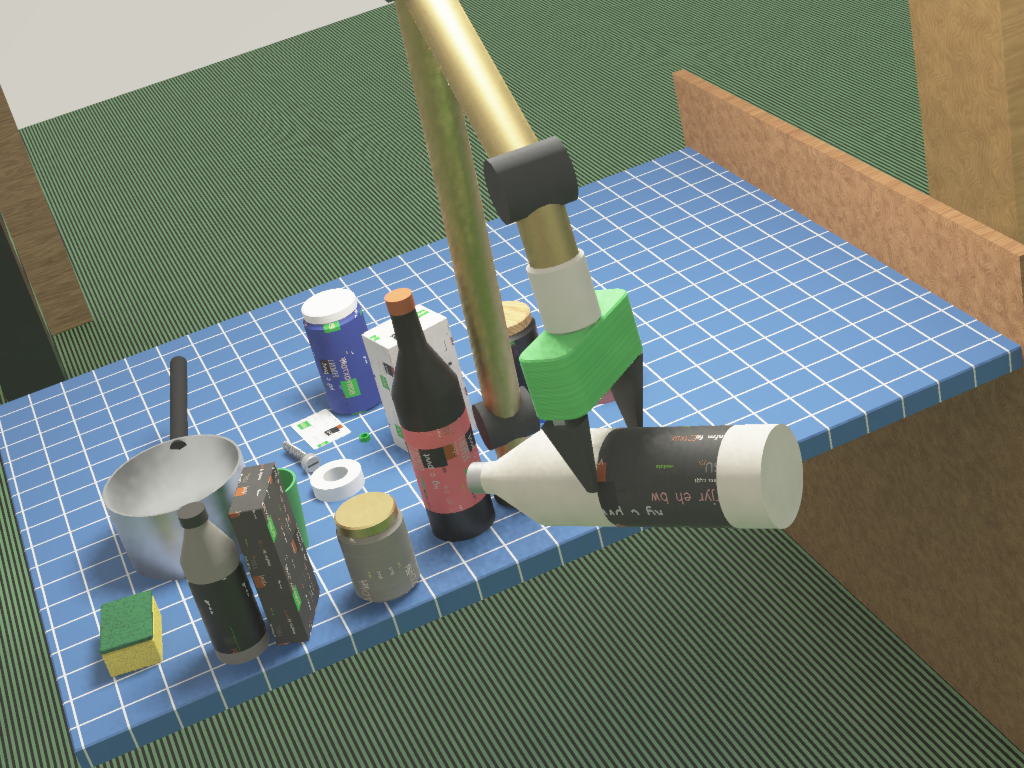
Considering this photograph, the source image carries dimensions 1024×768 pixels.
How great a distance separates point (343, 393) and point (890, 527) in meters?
0.897

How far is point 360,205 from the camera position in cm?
471.4

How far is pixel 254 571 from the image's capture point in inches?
69.01

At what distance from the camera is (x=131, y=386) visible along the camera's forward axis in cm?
242.2

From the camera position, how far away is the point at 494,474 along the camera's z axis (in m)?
1.532

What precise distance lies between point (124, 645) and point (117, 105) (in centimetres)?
453.7

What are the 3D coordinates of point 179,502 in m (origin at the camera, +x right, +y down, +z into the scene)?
(-0.416, 0.148, 2.089)

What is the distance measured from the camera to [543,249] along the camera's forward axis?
1377mm

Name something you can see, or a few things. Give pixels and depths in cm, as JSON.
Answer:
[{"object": "bottle", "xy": [435, 428], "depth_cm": 182.2}, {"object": "jar", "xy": [376, 547], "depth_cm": 178.6}]

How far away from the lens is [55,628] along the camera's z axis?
1928mm

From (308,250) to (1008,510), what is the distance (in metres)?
2.693

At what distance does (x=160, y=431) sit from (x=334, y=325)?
327 mm

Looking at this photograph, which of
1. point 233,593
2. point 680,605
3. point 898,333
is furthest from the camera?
point 680,605

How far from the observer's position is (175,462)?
81.33 inches

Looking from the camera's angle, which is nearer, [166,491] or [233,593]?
[233,593]

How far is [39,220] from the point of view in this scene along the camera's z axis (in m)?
4.275

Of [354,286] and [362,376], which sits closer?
[362,376]

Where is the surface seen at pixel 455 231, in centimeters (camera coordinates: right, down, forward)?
(-5.8, -15.7, 171.3)
